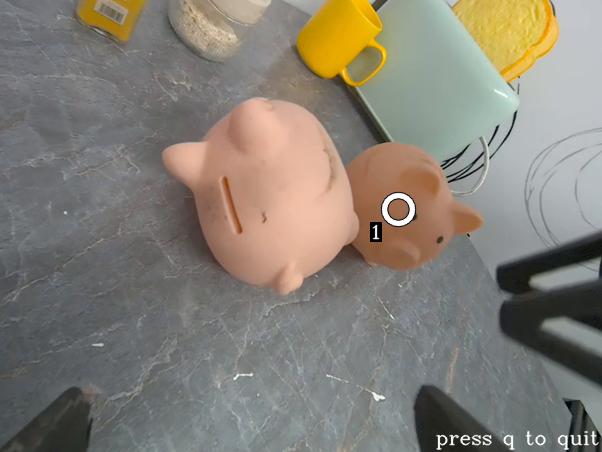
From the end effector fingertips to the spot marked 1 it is 0.238 m.
